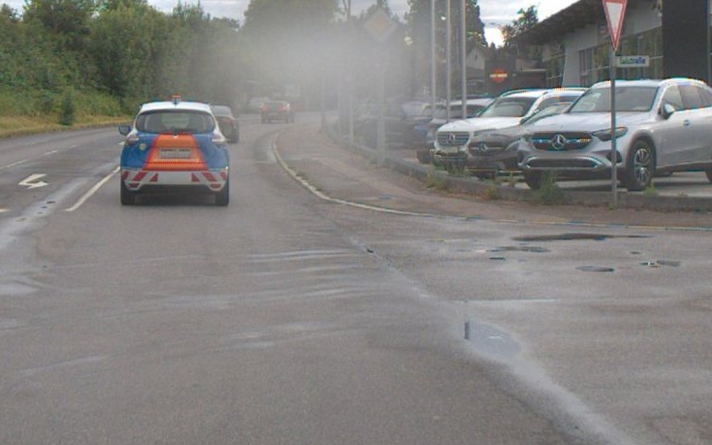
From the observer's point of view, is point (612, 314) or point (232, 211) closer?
point (612, 314)

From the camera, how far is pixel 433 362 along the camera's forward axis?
929cm

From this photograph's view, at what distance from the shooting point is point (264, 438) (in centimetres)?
713

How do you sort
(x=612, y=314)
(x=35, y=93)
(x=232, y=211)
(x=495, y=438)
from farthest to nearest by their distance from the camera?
(x=35, y=93), (x=232, y=211), (x=612, y=314), (x=495, y=438)

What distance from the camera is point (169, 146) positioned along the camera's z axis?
2204 centimetres

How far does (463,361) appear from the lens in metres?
9.46

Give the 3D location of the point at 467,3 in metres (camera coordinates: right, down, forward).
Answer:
(2.47, -4.65, 33.27)

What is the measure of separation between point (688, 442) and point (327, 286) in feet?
20.6

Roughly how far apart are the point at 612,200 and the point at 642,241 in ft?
13.5

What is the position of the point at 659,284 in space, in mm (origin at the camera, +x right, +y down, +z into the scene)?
(2658, 501, 13495)

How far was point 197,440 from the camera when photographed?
22.8ft

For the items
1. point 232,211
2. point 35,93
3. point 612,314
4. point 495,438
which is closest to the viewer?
point 495,438

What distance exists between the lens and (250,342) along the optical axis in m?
10.0

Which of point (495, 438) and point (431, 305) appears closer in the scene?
point (495, 438)

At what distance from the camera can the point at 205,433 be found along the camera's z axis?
713cm

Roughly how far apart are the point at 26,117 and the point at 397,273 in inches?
2343

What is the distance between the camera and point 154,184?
2197 centimetres

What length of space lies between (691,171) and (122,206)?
9.00 meters

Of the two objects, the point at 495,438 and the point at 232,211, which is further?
the point at 232,211

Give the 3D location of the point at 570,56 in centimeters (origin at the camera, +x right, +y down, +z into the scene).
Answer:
(1051, -779, 7414)

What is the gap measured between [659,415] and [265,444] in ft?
7.17

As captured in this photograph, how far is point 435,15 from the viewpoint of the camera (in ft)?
126

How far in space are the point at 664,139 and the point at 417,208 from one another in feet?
12.6
